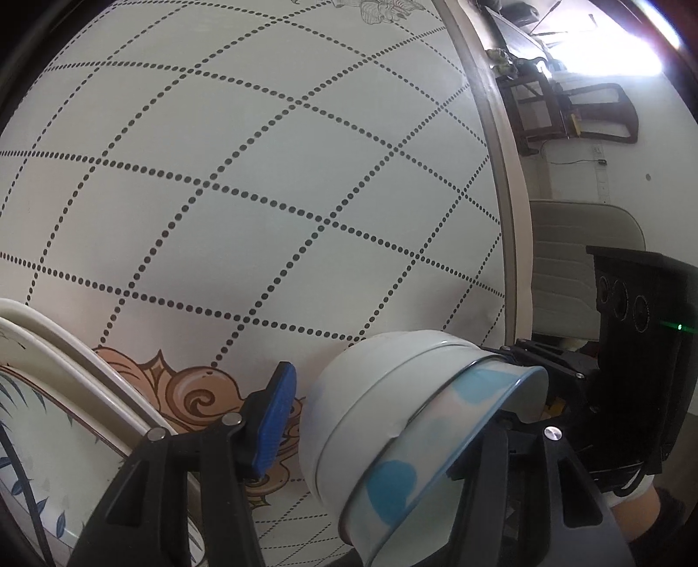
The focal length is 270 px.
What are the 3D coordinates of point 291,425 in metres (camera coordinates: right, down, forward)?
(-0.035, 0.077, 0.144)

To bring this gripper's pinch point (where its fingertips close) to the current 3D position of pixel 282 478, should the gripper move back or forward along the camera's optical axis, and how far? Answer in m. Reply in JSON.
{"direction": "forward", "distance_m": 0.020}

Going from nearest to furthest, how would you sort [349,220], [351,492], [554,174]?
[351,492], [349,220], [554,174]

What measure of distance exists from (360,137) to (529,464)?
0.17 m

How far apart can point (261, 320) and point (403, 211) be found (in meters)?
0.10

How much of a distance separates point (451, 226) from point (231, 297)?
144mm

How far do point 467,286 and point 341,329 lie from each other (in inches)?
4.13

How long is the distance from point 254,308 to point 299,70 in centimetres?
13.0

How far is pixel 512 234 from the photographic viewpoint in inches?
8.21

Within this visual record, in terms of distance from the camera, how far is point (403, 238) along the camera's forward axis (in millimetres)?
154

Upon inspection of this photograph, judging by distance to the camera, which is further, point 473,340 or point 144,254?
point 473,340

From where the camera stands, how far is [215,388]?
121 mm

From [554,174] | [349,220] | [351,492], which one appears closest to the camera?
[351,492]

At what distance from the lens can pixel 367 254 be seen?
0.14 m

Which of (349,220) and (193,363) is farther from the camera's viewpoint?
(349,220)

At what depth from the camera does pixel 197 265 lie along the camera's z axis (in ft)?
0.35

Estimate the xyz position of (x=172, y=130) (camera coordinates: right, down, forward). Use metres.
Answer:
(-0.082, -0.077, 0.085)

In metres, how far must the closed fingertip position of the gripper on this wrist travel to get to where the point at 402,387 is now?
0.05

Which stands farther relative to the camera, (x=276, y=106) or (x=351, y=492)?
(x=276, y=106)

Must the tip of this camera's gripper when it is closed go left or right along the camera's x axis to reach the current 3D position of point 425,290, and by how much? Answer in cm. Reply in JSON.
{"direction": "right", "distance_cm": 5.0}

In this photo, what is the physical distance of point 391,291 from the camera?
0.16 m

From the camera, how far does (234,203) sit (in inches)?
4.28

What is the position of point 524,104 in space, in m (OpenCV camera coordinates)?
(1.211, -1.334, 1.200)

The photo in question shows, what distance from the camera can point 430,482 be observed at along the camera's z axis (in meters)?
0.05

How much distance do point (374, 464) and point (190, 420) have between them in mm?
108

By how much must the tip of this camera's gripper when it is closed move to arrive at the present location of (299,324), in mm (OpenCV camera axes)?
(-26, -20, 5)

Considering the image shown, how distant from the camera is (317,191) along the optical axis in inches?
4.93
